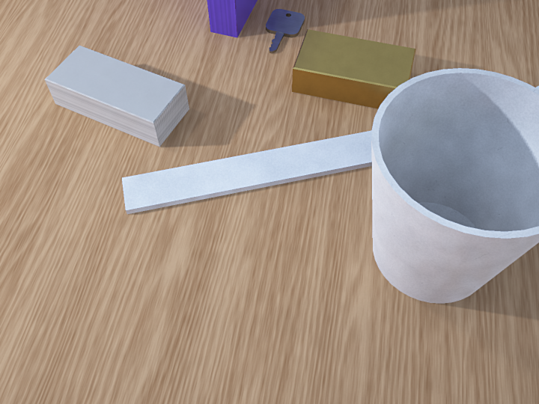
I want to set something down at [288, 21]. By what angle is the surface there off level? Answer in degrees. 0
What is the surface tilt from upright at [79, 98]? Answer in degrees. 0
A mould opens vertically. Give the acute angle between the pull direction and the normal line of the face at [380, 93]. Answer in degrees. 90
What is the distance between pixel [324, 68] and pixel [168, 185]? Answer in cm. 12
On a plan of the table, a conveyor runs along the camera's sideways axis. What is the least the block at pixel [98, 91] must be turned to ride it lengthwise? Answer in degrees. 27
